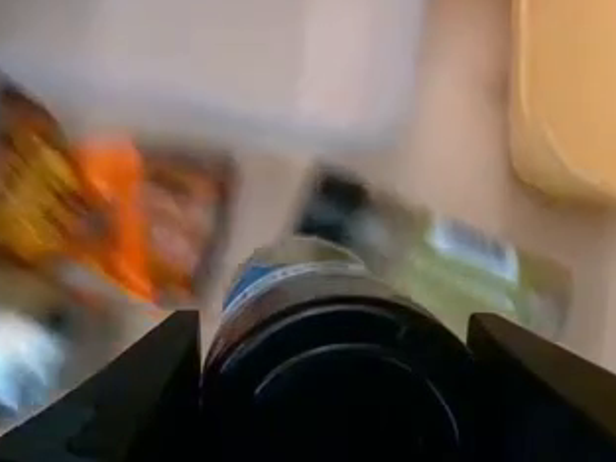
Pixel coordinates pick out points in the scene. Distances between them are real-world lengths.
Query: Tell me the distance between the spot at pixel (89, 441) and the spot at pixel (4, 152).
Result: 20.2 cm.
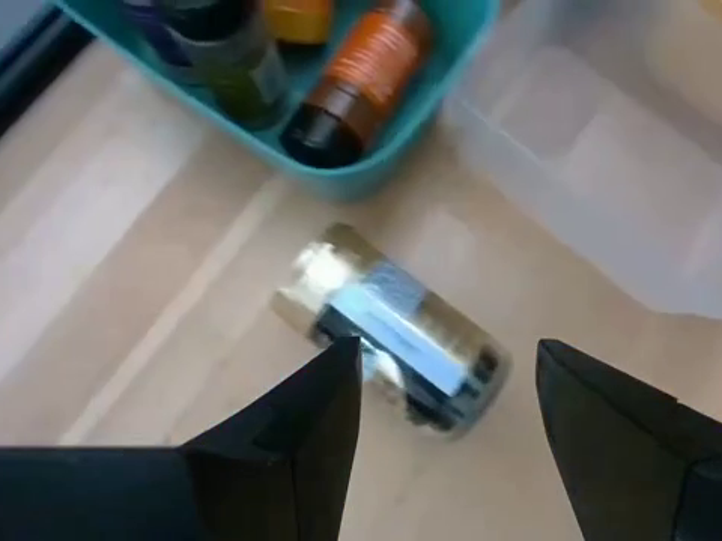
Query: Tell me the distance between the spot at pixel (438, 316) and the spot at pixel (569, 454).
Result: 14.3 cm.
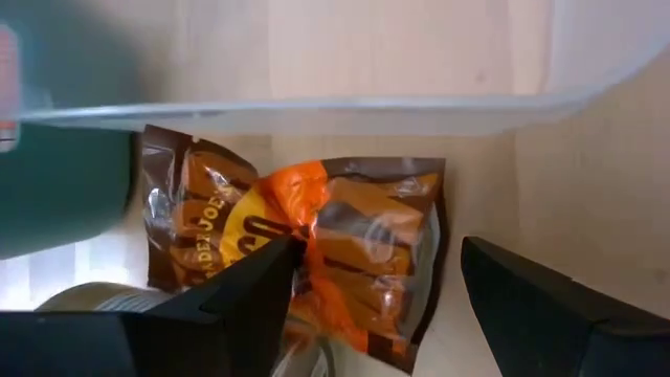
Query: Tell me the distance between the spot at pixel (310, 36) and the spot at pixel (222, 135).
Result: 6.0 cm.
